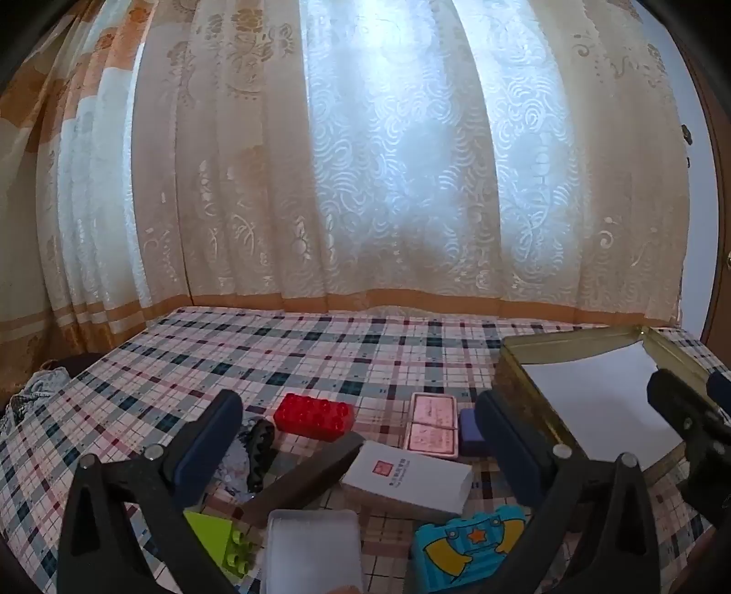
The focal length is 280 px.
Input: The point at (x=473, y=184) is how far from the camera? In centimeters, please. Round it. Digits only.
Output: 33
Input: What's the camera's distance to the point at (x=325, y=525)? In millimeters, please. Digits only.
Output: 123
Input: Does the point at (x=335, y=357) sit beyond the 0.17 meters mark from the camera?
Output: Yes.
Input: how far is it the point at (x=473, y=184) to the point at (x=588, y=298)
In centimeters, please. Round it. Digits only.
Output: 29
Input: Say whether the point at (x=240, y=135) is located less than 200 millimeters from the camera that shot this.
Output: No.
